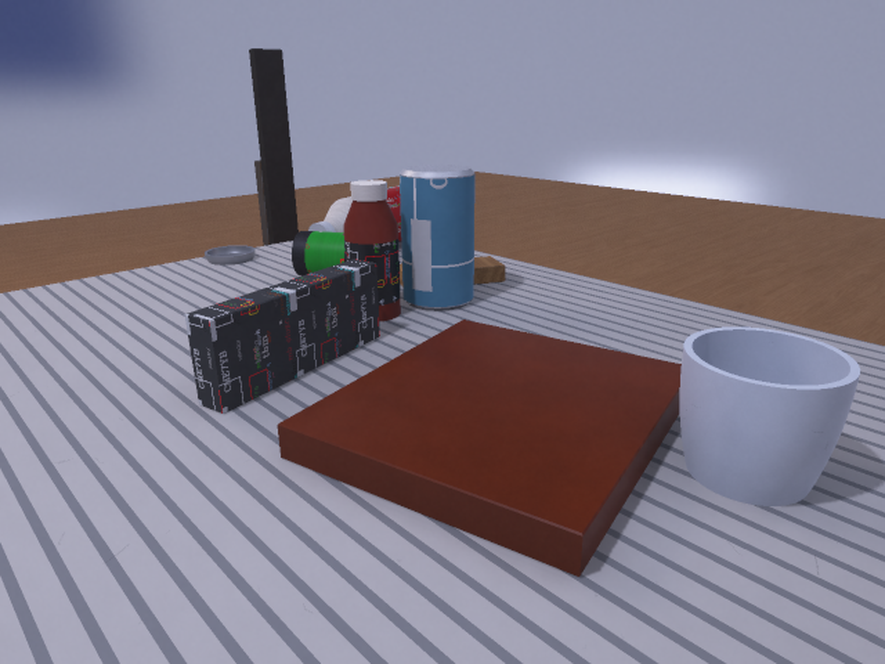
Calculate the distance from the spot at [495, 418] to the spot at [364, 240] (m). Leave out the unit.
0.24
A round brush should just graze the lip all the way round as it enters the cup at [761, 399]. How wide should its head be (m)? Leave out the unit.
0.07
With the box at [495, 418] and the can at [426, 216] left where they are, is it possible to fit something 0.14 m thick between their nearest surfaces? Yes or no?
no
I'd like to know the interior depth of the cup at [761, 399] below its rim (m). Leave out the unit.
0.06
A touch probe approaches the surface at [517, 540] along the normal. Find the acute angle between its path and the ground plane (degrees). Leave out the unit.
0
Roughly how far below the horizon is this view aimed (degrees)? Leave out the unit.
21
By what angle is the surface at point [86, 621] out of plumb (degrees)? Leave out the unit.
90
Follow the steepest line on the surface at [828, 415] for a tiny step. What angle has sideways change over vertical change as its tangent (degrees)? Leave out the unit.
3
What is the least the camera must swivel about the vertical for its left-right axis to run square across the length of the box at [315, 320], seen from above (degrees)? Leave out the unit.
33
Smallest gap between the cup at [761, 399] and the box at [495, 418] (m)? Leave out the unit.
0.01
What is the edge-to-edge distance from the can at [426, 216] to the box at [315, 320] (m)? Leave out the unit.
0.07
